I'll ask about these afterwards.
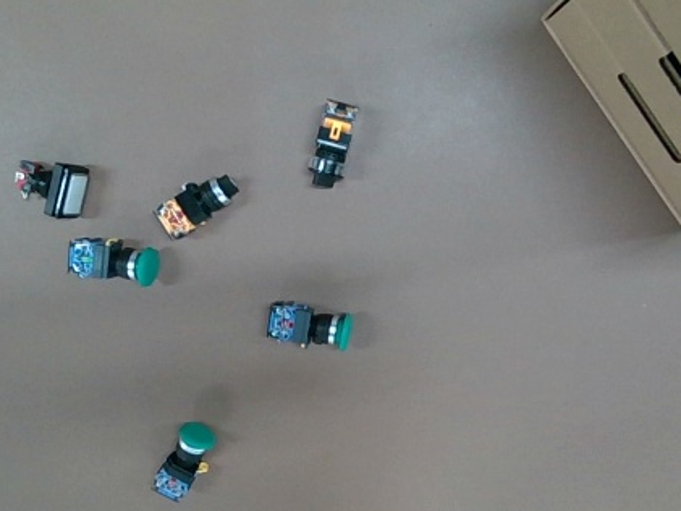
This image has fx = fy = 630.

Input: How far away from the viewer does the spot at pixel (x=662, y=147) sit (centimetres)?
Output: around 51.5 centimeters
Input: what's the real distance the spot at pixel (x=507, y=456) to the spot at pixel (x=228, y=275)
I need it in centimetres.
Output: around 33.9 centimeters
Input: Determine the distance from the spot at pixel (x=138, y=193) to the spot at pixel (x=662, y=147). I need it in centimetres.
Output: around 47.5 centimeters
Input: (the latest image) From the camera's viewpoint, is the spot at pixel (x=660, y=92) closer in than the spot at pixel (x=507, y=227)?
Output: yes
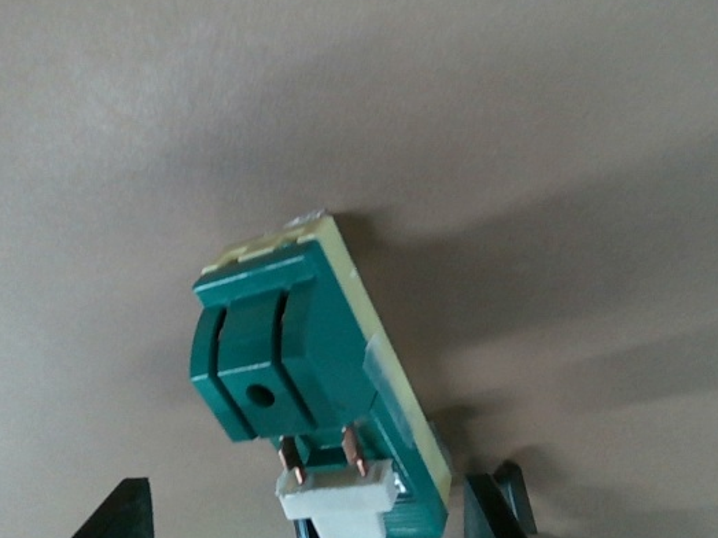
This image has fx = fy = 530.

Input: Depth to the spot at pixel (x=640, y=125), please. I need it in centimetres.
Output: around 13.3 centimeters
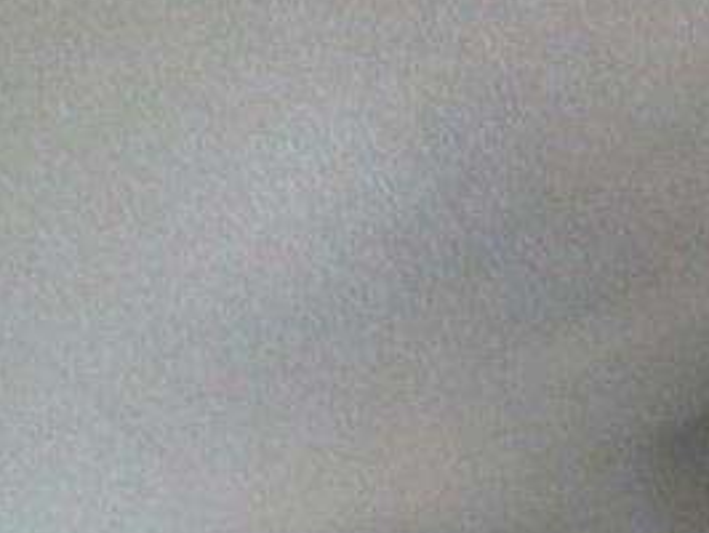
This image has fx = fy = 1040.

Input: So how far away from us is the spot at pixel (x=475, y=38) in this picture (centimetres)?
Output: around 18.2 centimeters
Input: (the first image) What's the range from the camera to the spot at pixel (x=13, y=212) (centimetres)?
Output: around 63.1 centimeters
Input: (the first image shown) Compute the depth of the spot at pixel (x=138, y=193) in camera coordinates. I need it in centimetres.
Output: around 62.0 centimeters
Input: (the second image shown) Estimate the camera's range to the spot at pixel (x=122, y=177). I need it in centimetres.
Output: around 17.6 centimeters
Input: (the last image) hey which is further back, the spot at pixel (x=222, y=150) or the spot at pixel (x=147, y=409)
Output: the spot at pixel (x=147, y=409)
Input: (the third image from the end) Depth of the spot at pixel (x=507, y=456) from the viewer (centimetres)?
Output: around 62.8 centimeters
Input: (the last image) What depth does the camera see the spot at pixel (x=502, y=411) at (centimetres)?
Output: around 20.3 centimeters
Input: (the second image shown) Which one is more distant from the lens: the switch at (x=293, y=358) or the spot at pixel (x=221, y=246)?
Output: the spot at pixel (x=221, y=246)
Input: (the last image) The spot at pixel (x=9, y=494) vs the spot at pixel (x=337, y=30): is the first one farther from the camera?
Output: yes
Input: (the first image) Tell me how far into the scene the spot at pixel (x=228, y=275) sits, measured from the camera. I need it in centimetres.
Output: around 62.4 centimeters
